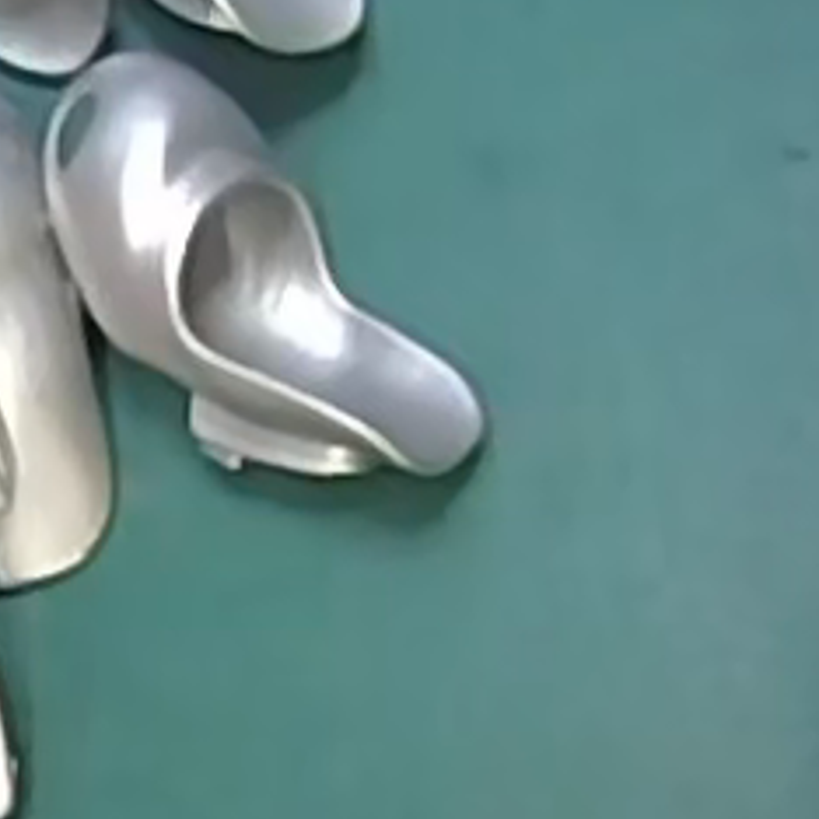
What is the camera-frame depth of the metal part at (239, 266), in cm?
32.1
